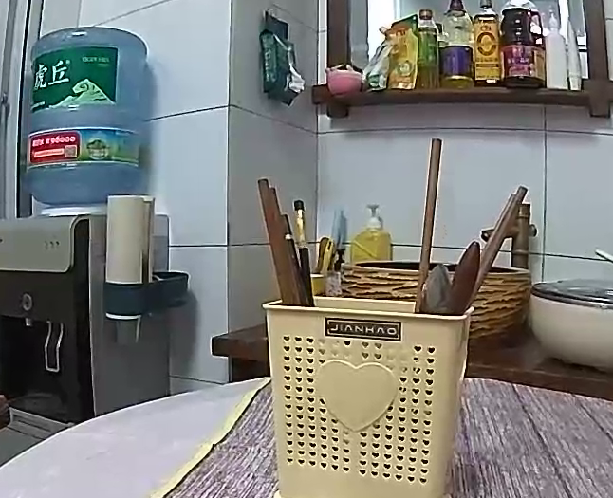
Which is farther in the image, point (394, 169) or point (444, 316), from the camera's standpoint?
point (394, 169)

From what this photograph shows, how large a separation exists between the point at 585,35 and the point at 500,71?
0.810 ft

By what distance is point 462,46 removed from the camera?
4.275 feet

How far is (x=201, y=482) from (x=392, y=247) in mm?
1076

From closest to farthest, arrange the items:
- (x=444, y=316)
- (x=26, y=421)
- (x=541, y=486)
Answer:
(x=444, y=316), (x=541, y=486), (x=26, y=421)

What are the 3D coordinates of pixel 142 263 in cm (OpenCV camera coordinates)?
(-30.7, 2.0, 107.6)

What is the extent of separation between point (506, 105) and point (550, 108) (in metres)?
0.109

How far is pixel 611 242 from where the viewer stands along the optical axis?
1.228m

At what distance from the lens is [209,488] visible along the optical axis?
0.439 meters

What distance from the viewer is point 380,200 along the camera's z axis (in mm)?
1487

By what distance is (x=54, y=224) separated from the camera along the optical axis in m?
1.051

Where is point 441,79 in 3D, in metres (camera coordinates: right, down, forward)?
(0.317, -0.418, 1.343)

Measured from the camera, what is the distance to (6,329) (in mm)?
1156

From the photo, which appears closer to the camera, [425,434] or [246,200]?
[425,434]

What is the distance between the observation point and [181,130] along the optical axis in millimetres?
1264

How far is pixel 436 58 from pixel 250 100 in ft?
1.490

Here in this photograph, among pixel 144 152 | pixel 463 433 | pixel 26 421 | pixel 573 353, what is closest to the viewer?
pixel 463 433

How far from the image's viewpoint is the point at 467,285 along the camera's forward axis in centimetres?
37.0

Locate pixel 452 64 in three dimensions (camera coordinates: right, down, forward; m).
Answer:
(0.335, -0.448, 1.307)

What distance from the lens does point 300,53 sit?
147.1 cm

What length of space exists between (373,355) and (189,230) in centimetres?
93.4

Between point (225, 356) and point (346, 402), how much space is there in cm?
77.8

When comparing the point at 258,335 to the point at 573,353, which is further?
the point at 258,335
